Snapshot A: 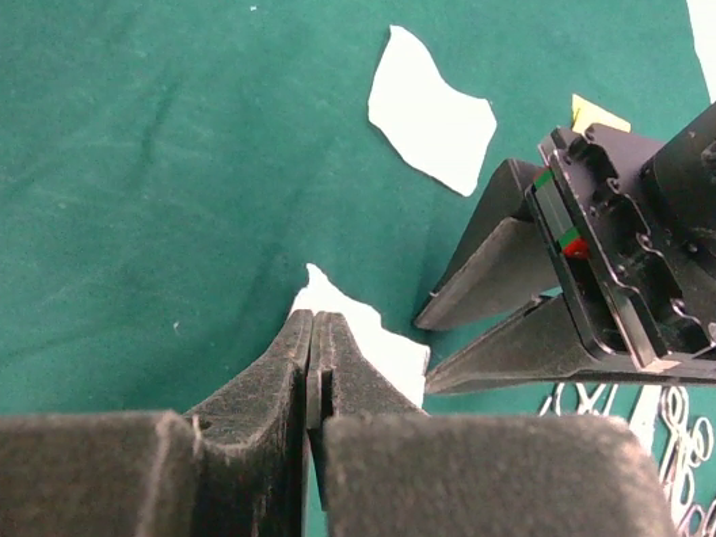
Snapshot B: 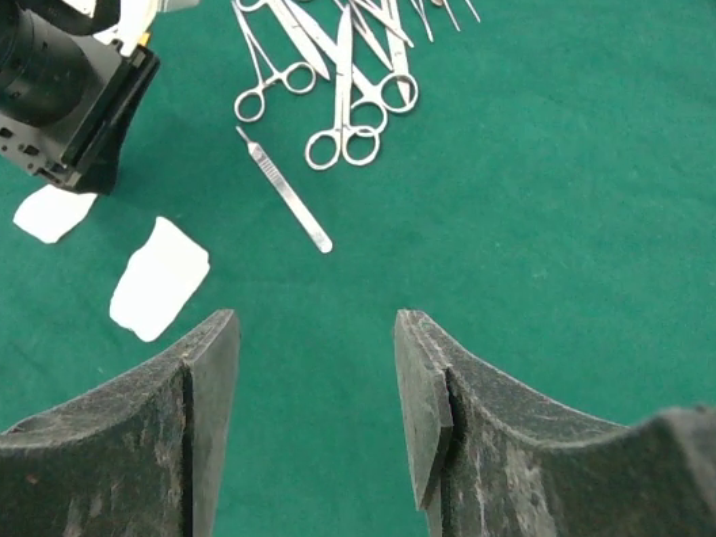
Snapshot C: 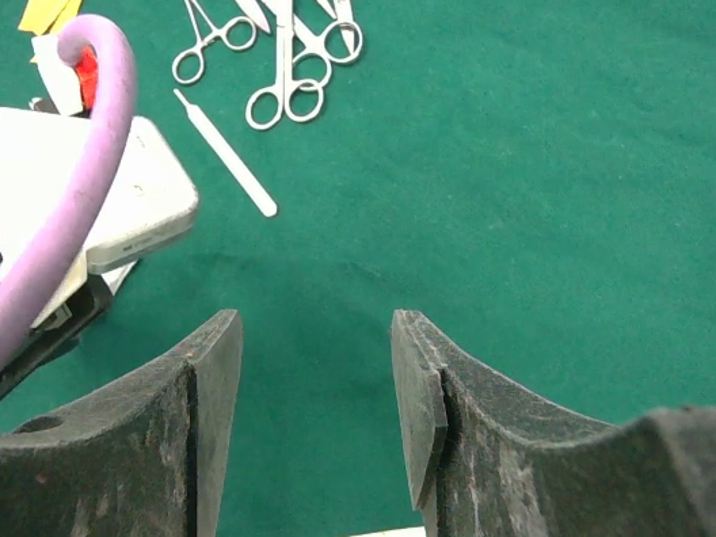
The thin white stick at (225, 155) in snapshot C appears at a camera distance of 33.2 cm.
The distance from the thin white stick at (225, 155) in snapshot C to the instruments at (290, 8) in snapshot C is 10.7 cm.
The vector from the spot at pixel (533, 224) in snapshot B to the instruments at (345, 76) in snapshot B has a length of 16.6 cm.
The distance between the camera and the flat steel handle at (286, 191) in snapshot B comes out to 35.7 cm.
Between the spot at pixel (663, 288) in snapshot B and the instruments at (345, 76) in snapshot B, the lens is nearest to the spot at pixel (663, 288) in snapshot B.
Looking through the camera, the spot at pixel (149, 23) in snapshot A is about 16.6 cm away.
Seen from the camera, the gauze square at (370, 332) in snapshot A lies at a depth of 20.4 cm.
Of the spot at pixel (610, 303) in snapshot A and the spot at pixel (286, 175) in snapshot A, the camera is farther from the spot at pixel (286, 175) in snapshot A.
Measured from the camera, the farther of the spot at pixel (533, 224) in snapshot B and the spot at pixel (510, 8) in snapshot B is the spot at pixel (510, 8) in snapshot B.
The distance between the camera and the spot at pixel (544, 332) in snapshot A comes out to 15.7 cm.
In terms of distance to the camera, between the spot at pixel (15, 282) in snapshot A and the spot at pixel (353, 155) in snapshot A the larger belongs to the spot at pixel (353, 155) in snapshot A.
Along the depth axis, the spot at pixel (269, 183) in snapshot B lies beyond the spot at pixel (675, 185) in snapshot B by 6.8 cm.
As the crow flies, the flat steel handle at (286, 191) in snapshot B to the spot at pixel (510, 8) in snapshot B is 19.6 cm.
